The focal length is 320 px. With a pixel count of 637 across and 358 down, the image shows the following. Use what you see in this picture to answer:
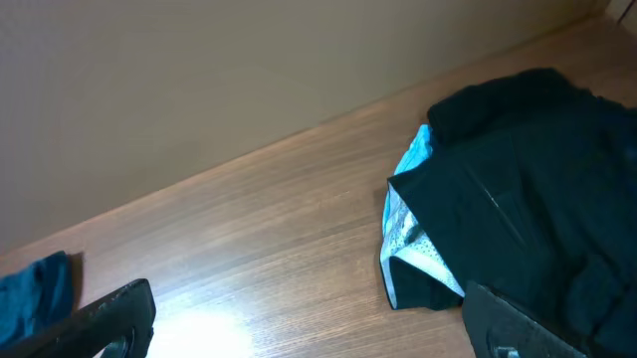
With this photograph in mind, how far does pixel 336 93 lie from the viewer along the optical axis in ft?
1.962

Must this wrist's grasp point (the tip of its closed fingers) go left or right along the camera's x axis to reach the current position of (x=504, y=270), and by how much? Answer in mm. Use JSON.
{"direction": "right", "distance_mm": 221}

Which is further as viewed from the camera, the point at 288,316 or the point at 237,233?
the point at 237,233

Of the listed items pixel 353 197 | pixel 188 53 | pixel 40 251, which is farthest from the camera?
pixel 40 251

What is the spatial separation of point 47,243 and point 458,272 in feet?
2.816

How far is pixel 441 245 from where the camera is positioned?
16.78 inches

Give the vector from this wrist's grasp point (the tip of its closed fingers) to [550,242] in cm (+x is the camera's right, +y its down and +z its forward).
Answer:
(26.6, 3.8, 26.6)

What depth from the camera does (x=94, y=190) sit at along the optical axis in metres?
0.651

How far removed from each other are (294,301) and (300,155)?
0.273m

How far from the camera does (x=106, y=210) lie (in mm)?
716

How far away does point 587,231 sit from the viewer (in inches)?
13.88

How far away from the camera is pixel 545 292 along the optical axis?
0.358 metres

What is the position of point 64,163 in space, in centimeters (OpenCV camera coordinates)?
(-44.6, -2.5, 56.8)

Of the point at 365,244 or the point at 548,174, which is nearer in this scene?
the point at 548,174

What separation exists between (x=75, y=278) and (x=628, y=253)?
0.897 meters

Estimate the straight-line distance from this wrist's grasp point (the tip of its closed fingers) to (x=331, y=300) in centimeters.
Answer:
42.8

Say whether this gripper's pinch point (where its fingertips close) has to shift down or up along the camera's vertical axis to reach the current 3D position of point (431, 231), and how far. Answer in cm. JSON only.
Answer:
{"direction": "down", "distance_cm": 3.8}

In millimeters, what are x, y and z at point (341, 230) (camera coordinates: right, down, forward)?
(44, 88, 542)

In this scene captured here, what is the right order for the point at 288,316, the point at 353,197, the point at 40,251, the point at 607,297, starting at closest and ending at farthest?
the point at 607,297 → the point at 288,316 → the point at 353,197 → the point at 40,251

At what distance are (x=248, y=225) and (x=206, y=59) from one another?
29.4 cm

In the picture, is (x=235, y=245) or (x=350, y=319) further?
(x=235, y=245)

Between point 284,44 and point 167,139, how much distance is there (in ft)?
0.910

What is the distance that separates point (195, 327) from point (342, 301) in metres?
0.255

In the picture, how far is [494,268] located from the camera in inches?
15.06

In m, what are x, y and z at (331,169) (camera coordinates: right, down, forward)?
(0.030, -0.015, 0.602)

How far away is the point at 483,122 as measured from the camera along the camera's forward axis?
0.513 meters

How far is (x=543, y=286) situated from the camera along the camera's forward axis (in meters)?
0.359
